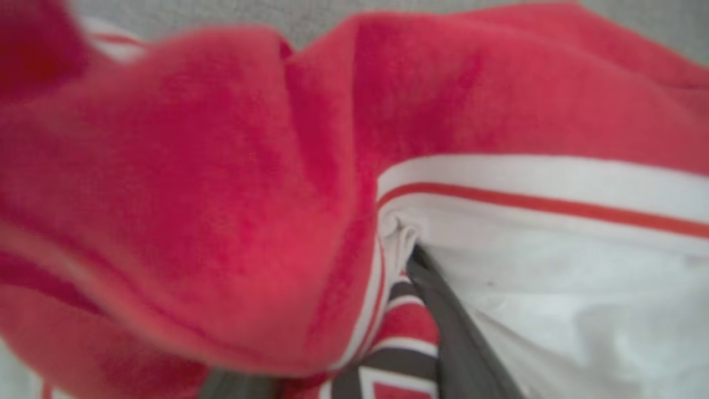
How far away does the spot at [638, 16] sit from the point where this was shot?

The photo places the spot at [638, 16] at a depth of 11.4 cm.

